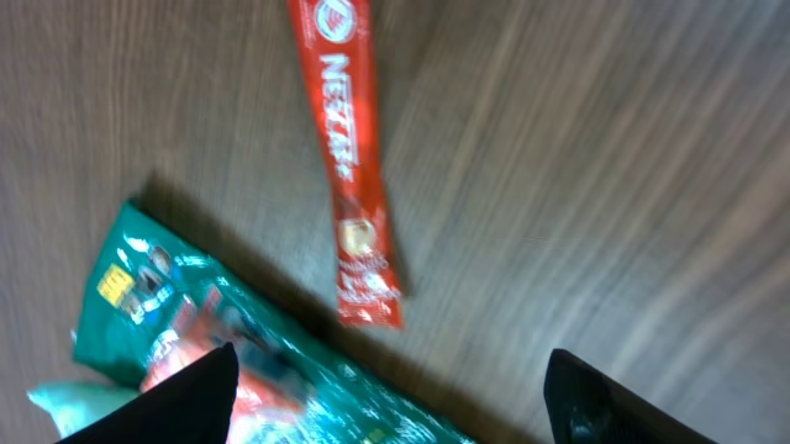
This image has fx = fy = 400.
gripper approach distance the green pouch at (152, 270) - 9 centimeters
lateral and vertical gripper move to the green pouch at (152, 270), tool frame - 12 centimeters to the left, 3 centimeters down
